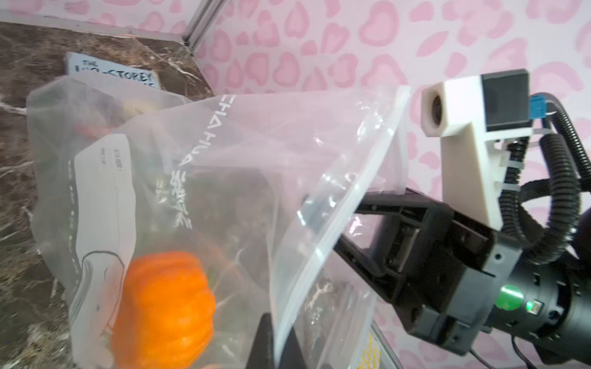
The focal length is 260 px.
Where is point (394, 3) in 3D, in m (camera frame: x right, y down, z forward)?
(0.176, -0.306, 0.476)

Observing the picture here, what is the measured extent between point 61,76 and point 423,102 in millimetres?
476

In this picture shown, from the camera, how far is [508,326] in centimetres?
16.9

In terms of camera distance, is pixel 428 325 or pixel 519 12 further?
pixel 519 12

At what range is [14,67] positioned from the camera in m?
0.313

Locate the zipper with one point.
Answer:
(333, 221)

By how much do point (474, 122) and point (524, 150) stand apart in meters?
0.043

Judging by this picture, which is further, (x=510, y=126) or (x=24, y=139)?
(x=24, y=139)

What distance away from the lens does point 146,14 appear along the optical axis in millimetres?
512

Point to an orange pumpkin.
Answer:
(163, 317)

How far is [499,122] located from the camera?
0.516 feet

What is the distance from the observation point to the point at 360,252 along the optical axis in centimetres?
18.0

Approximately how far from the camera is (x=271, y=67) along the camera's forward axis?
0.607m

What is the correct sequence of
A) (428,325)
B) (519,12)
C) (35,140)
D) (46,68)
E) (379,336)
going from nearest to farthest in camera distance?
(428,325)
(35,140)
(46,68)
(519,12)
(379,336)

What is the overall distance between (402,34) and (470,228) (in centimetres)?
44.1

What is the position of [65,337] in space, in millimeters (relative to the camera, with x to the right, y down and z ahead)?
(-244, 152, 254)

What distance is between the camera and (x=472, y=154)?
16.1 centimetres

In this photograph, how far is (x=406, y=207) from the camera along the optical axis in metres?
0.168

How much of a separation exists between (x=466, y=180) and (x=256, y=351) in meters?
0.158

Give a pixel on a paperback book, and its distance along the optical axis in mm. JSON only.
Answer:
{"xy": [114, 70], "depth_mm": 396}
